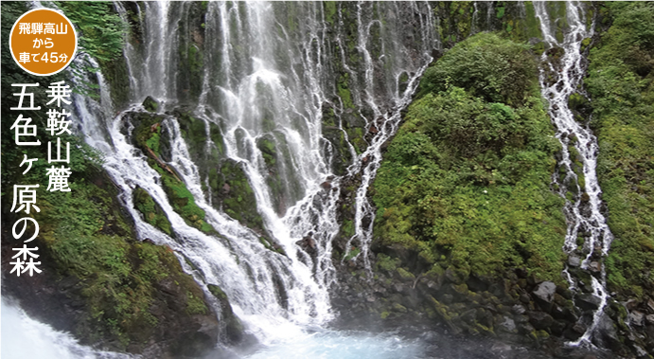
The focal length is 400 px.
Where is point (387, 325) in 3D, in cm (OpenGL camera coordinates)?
(161, -387, -1073)

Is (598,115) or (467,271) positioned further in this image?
(598,115)

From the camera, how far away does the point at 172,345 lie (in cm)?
842

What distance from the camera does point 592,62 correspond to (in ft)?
49.7

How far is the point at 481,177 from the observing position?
1205 centimetres

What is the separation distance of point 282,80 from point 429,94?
18.5 ft

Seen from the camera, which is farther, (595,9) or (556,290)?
(595,9)

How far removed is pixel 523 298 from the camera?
1007cm

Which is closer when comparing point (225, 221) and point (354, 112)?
point (225, 221)

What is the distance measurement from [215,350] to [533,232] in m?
8.66

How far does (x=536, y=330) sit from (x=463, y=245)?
2584 mm

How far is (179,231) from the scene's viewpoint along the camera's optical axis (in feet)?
35.1

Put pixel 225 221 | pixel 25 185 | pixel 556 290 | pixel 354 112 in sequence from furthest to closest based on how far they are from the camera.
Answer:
pixel 354 112
pixel 225 221
pixel 556 290
pixel 25 185

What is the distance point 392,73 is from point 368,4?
3.54 m

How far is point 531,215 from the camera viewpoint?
1126 centimetres

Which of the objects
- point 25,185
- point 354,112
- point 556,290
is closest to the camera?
point 25,185

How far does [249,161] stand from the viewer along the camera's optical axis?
13570 mm

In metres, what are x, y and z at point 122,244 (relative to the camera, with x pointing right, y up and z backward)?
(-4.34, -1.39, -8.59)

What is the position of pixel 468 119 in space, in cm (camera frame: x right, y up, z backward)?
(459, 193, -1308)

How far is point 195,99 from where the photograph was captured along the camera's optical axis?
14766mm

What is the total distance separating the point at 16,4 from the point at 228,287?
303 inches

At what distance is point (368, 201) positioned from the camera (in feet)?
43.9

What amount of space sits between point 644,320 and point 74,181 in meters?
13.4
